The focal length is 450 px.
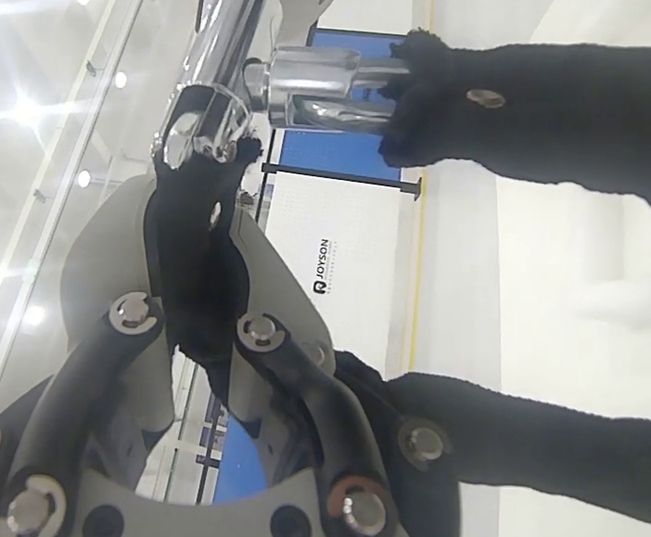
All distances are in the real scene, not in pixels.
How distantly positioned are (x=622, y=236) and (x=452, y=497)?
38.4 centimetres

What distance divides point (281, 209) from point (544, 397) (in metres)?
3.034

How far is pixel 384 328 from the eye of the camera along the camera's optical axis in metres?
3.317

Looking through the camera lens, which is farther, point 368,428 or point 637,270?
point 637,270

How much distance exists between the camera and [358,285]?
3356 millimetres

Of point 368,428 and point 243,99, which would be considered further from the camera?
point 243,99

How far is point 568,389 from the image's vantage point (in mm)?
452

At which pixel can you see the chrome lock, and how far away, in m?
(223, 50), 0.097 m

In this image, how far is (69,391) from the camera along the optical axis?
2.75 inches

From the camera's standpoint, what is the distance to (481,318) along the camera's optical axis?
2277mm

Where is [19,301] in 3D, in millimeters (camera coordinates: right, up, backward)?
(-2718, -345, -3518)

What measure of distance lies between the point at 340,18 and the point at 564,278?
384.2 cm

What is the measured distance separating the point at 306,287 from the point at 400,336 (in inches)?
27.69

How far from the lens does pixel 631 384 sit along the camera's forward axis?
14.87 inches

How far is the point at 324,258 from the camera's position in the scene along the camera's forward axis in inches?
132.34

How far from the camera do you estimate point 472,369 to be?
7.541ft

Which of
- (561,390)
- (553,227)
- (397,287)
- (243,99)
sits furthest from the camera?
(397,287)

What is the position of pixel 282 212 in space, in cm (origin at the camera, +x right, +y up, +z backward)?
(-31.7, 42.1, -341.1)
